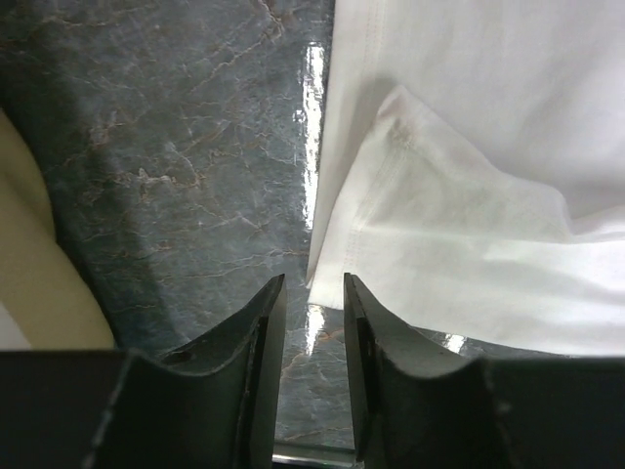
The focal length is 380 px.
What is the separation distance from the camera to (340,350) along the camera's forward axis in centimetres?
25.9

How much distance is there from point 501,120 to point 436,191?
4.3cm

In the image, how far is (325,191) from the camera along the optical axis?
20.4cm

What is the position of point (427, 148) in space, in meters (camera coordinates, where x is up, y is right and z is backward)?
(0.041, 0.051, -0.180)

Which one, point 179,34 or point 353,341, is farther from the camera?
point 179,34

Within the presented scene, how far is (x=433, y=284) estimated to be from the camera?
0.223 m

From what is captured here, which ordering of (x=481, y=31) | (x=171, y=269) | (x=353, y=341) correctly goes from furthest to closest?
(x=171, y=269) > (x=481, y=31) > (x=353, y=341)

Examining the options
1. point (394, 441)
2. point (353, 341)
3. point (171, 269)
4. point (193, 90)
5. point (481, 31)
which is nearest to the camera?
point (394, 441)

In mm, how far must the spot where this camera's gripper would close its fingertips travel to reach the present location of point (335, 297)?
87

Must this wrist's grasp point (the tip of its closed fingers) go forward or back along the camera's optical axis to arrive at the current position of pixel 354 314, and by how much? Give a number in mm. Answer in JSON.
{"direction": "back", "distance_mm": 48}

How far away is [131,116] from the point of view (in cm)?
19.8

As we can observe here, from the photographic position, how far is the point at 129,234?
235 millimetres

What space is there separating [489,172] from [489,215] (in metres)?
0.021

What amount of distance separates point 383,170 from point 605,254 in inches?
4.97

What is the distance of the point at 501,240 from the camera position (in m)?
0.202

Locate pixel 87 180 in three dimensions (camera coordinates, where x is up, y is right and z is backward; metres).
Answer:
(0.032, -0.134, -0.220)

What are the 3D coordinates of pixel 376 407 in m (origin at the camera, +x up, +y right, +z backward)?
(-0.030, 0.010, -0.066)

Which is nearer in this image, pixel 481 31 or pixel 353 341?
pixel 353 341

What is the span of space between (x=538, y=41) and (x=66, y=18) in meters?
0.213

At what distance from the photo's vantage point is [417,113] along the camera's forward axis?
17.9 cm

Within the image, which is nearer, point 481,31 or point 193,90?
point 481,31

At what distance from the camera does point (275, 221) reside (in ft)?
0.713

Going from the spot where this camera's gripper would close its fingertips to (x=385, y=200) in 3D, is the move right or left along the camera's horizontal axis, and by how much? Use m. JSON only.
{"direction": "right", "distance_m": 0.037}

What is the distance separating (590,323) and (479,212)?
4.46 inches

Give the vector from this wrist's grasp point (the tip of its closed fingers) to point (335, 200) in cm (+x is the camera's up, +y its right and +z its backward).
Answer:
(3.7, 1.1, -5.6)

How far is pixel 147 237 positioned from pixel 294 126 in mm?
117

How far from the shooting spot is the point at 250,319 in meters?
0.097
